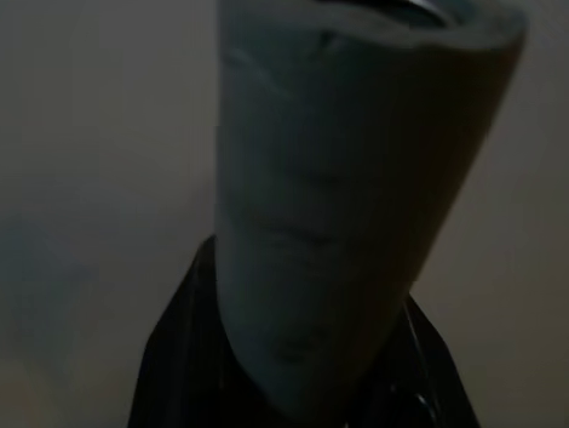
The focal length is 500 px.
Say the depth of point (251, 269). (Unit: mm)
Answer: 60 mm.
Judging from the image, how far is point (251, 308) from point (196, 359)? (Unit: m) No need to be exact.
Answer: Estimated: 0.01 m.
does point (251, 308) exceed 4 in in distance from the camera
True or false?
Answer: False
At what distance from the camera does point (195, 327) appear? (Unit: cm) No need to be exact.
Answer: Depth: 7 cm.
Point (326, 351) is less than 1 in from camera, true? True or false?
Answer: False
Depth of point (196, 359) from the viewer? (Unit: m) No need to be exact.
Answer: 0.06 m or so.
